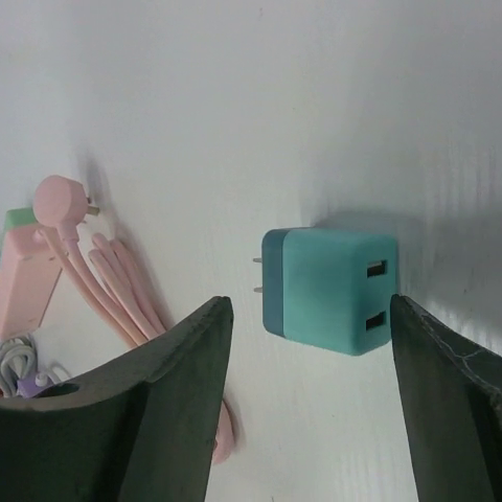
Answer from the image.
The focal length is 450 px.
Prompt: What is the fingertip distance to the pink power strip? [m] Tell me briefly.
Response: Estimated at 0.339 metres.

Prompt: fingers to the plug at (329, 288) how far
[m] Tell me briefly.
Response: About 0.009 metres straight-line.

